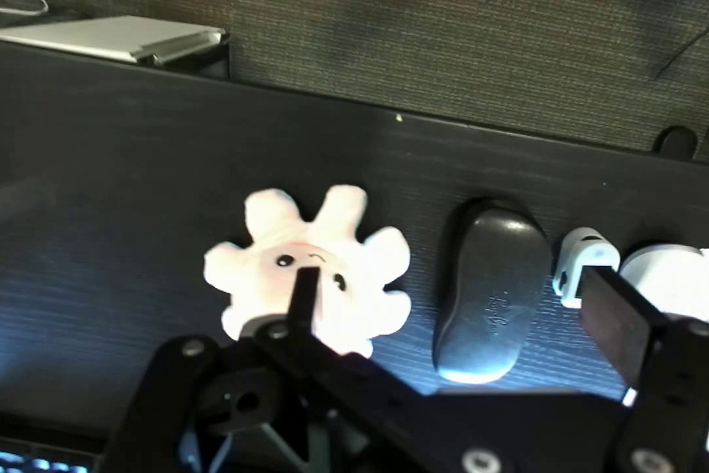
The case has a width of 75 mm.
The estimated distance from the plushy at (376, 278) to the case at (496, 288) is 99 mm.
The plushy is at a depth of 397 mm.
